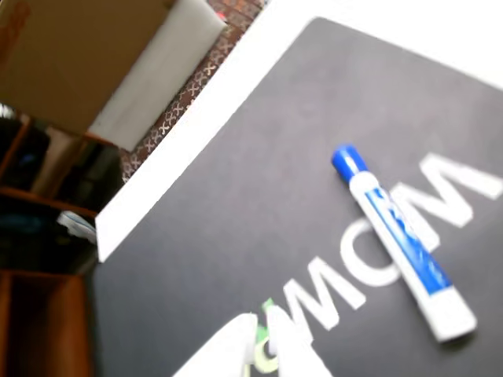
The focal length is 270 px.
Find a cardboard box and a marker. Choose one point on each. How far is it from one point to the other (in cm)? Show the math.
Cardboard box: at (68, 51), depth ≈ 48.3 cm
Marker: at (449, 317), depth ≈ 12.2 cm
Difference in the image plane ≈ 51.4 cm
Depth difference = 48.3 - 12.2 = 36.1 cm
Straight-line distance = √(difference in the image plane² + depth difference²) = √(51.4² + 36.1²) = 62.8 cm
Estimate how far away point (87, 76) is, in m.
0.52
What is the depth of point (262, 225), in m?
0.23
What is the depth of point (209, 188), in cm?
27.4
